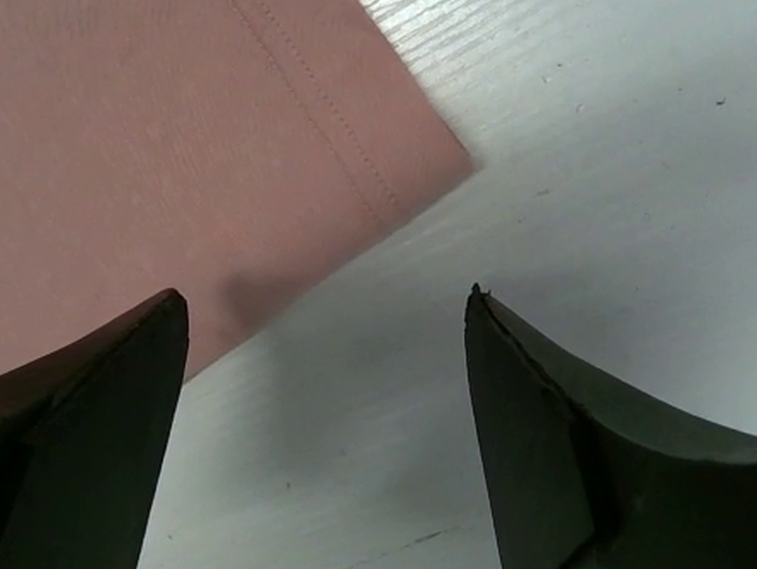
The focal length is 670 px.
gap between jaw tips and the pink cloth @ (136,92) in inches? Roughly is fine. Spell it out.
three inches
